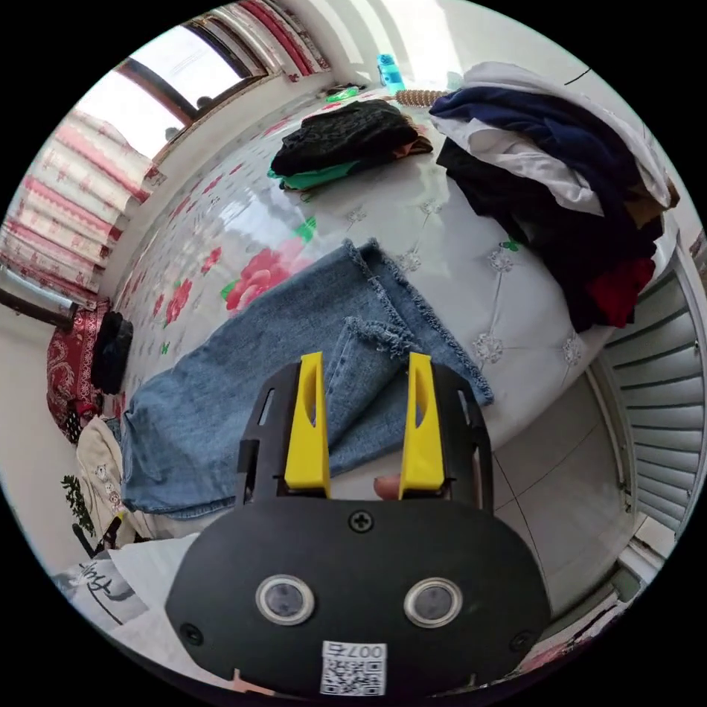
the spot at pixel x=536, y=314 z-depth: 21.3 cm
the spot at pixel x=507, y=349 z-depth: 22.0 cm
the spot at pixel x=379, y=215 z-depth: 33.6 cm
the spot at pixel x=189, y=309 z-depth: 48.8 cm
